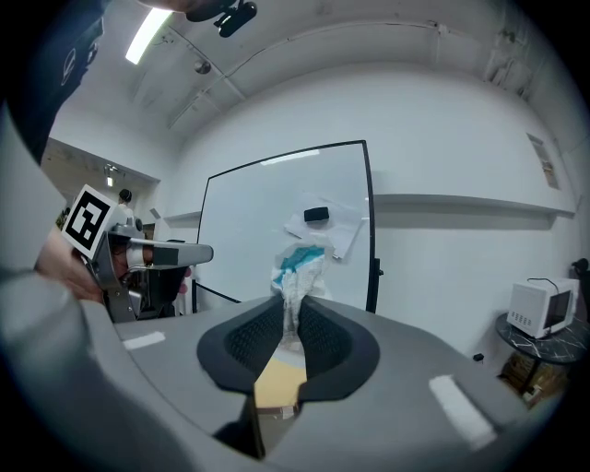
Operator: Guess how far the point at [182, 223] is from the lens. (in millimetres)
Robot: ~1760 mm
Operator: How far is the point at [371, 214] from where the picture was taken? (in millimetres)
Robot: ~549 mm
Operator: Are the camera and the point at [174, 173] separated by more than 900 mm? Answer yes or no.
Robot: yes
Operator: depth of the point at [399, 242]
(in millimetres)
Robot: ~733 mm
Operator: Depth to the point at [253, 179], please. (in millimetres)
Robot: ~841 mm
